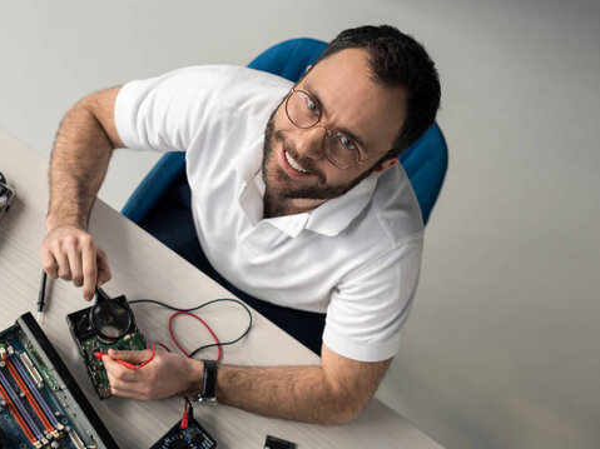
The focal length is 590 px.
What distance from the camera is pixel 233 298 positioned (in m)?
1.29

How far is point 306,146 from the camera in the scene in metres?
1.19

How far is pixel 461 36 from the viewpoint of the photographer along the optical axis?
9.59 feet

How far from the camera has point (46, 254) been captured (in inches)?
45.3

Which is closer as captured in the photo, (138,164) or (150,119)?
(150,119)

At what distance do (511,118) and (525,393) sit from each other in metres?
1.25

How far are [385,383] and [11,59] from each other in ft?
6.61

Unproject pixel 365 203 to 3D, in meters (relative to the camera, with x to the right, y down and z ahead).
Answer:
(0.14, -0.05, 1.26)

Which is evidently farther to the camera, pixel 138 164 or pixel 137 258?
pixel 138 164

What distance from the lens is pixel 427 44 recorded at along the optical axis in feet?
9.42

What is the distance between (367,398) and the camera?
48.5 inches

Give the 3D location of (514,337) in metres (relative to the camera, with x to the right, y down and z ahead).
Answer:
(0.85, 0.45, 2.39)

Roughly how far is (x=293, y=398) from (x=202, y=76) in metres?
0.74

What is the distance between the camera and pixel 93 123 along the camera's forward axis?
143 cm

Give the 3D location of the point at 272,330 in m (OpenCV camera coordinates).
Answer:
(-0.06, 0.23, 1.29)

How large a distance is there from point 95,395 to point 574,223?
2.21m

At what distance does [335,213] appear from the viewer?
1263mm

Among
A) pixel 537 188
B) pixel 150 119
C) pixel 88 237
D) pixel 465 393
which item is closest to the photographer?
pixel 88 237

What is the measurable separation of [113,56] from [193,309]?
5.47 ft

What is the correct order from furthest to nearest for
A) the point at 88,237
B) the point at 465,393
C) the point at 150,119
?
the point at 465,393 → the point at 150,119 → the point at 88,237

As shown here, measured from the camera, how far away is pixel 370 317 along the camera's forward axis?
124 centimetres

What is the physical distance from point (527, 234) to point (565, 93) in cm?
80

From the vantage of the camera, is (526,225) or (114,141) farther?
(526,225)
